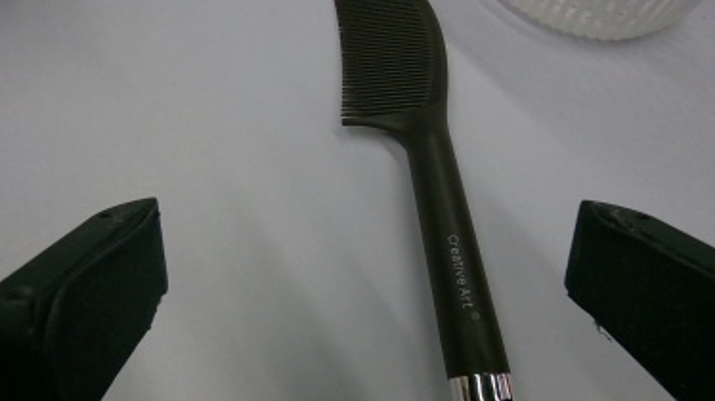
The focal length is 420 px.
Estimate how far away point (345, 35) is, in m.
0.212
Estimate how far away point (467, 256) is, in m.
0.136
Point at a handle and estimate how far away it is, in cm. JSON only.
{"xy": [473, 346], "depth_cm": 12.2}
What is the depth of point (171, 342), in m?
0.143
